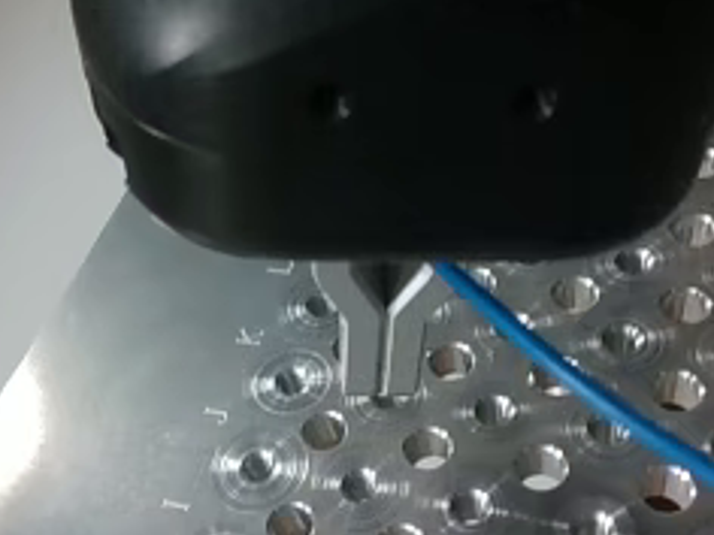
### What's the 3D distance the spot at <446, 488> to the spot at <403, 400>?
0.8 inches.

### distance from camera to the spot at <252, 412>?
7.0 inches.

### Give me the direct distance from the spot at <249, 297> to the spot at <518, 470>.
2.8 inches.

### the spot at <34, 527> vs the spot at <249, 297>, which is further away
The spot at <249, 297>.

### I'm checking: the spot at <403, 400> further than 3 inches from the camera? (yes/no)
Yes.

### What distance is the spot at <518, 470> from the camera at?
6.4 inches.

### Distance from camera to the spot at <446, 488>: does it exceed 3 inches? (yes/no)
Yes.

